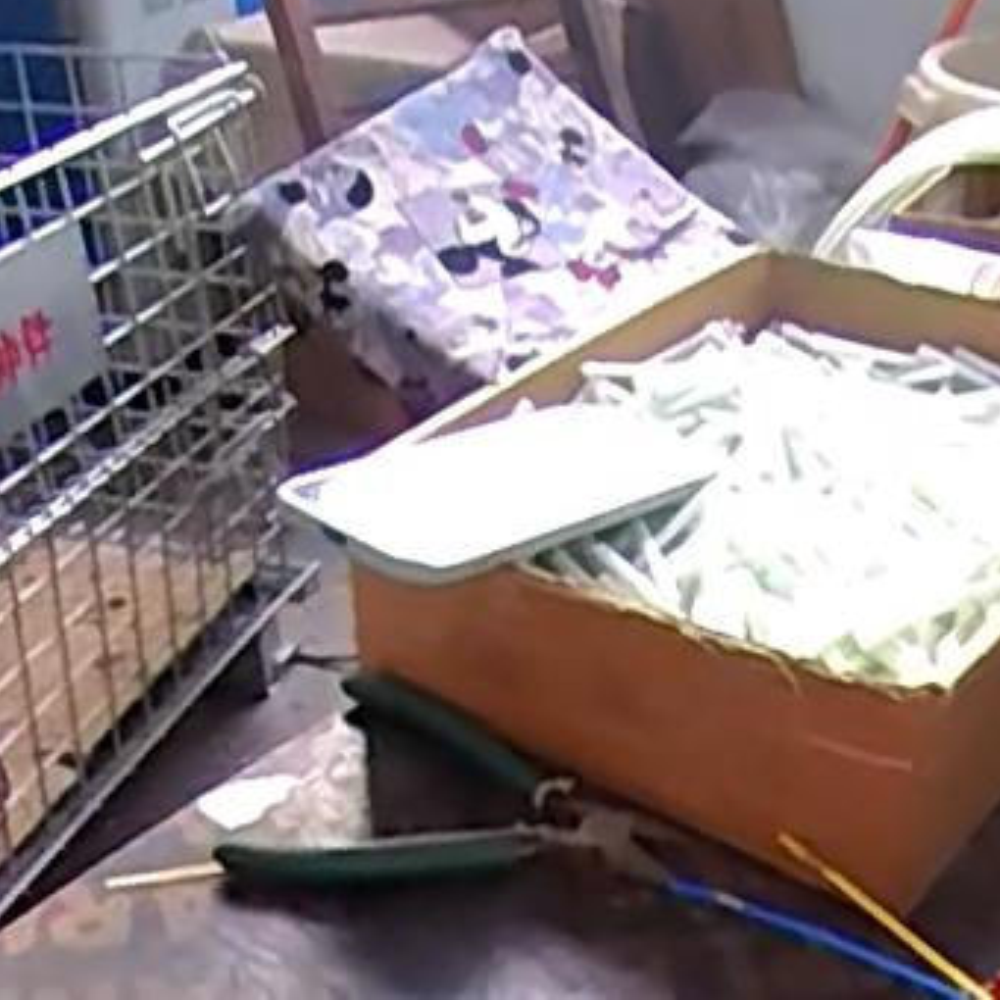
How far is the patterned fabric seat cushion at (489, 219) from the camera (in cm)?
146.4
